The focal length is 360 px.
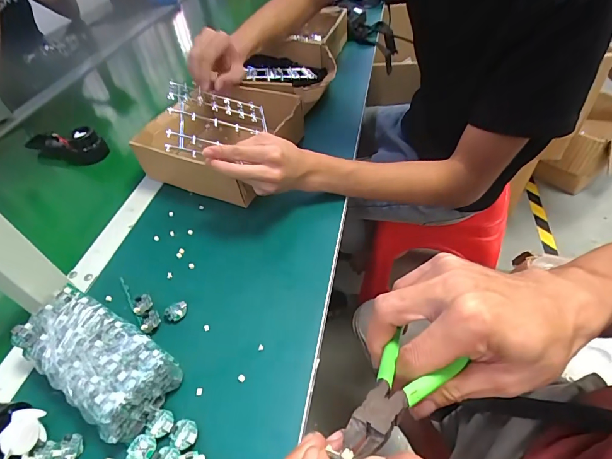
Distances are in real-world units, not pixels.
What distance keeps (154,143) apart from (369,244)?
2.188 ft

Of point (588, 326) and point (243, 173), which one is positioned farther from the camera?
point (243, 173)

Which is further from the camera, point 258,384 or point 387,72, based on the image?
point 387,72

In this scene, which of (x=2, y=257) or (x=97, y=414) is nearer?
(x=97, y=414)

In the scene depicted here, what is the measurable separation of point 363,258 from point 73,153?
78.4cm

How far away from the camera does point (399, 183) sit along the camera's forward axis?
0.510 metres

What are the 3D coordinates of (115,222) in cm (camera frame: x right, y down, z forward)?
(-28.3, -1.1, 52.8)

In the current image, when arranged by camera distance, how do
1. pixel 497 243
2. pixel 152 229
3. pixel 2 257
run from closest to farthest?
1. pixel 2 257
2. pixel 152 229
3. pixel 497 243

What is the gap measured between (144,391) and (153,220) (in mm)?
259

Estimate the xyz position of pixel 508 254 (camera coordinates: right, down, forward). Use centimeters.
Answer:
(73.8, 9.1, 129.5)

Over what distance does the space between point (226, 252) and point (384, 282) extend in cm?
69.4

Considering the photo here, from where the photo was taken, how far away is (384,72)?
3.098ft

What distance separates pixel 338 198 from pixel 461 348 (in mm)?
337

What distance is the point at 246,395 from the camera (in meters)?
0.352

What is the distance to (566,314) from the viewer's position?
221mm

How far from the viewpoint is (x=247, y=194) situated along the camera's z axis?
1.638 ft

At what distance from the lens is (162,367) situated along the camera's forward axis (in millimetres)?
337

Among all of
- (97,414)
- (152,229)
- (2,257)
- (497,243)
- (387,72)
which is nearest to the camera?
(97,414)

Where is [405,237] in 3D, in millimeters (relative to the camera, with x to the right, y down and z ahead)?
(253, 20, 904)

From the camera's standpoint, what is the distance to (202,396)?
1.147 feet

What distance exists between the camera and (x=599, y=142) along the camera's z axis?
4.020 feet

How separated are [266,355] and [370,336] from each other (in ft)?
0.561

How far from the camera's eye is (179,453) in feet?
1.008
